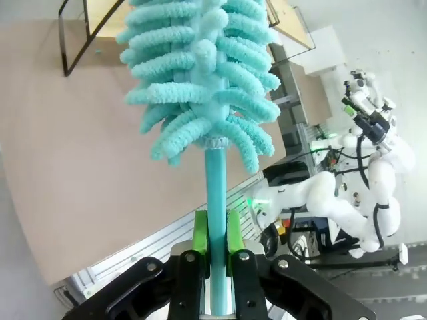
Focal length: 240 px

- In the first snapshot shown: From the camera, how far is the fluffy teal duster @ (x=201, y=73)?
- 9.3 centimetres.
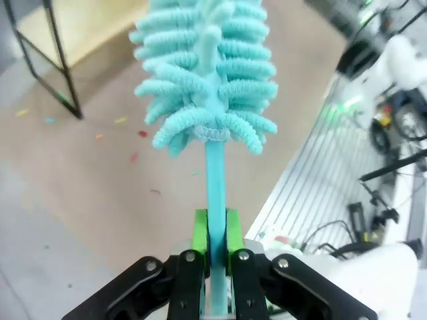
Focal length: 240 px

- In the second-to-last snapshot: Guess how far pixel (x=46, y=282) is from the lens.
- 36.5 centimetres.
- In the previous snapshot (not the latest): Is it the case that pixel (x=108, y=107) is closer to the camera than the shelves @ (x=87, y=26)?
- No.
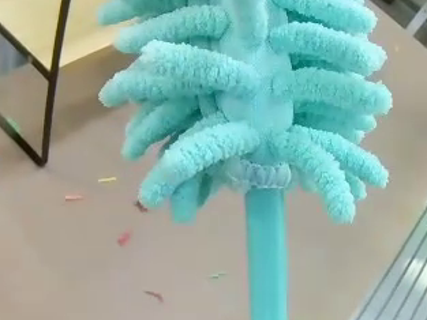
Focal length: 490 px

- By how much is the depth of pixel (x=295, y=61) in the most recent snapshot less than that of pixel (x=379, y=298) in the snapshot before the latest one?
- 16.0 centimetres.
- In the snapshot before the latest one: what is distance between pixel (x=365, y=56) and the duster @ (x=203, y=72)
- 263.7 centimetres.
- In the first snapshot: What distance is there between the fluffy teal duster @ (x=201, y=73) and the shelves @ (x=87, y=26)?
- 42.1 centimetres.
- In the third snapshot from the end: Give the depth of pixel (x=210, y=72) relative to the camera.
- 9.3 centimetres.
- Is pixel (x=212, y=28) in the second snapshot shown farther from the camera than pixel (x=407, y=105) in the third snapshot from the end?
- No.
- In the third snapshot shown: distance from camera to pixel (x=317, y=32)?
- 10.1 centimetres.
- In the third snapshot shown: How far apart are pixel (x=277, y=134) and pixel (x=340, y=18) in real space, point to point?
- 2.9 centimetres.
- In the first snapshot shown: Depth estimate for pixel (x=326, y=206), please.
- 93.2 centimetres.
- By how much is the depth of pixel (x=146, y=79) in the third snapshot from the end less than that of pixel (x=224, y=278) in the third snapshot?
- 50.8 centimetres.
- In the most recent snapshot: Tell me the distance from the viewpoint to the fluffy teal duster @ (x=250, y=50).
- 10.1 centimetres.
